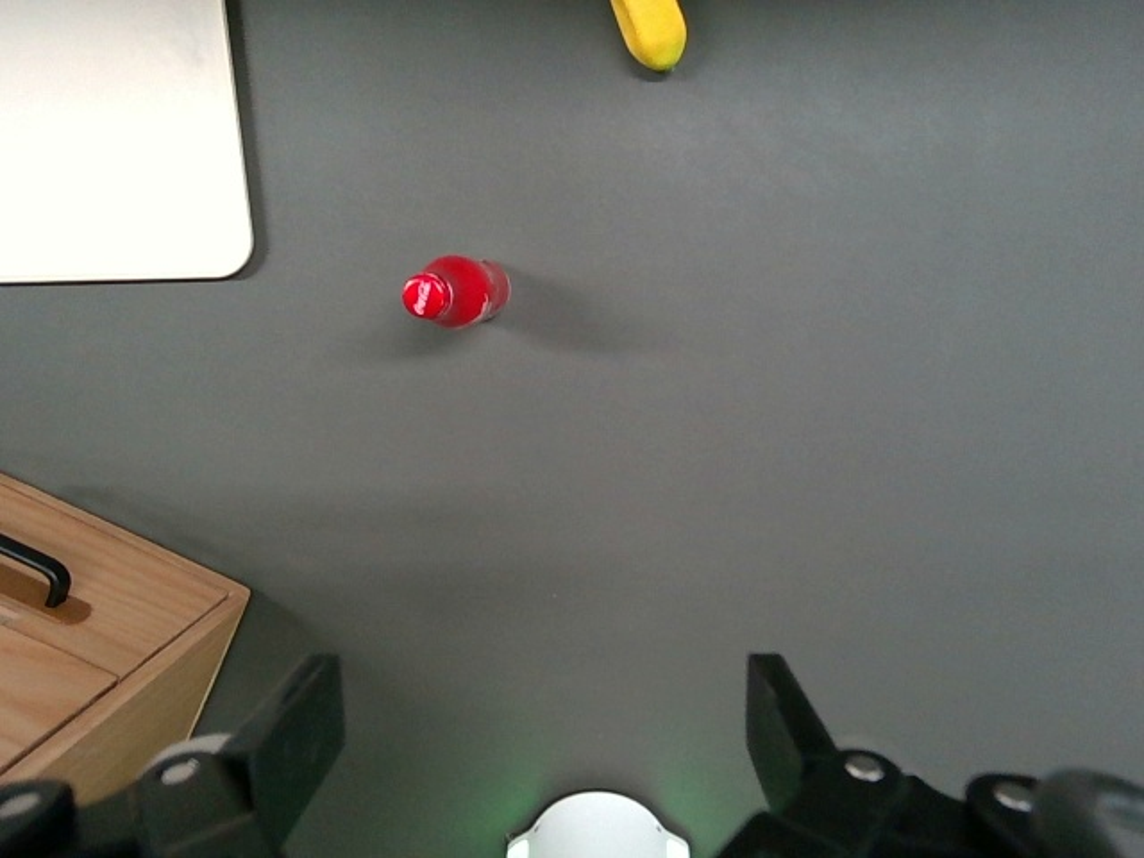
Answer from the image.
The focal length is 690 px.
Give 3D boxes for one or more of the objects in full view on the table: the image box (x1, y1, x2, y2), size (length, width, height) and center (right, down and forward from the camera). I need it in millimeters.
1. red bottle: [402, 256, 511, 329]; [48, 48, 180]; [-77, -104, 519] mm

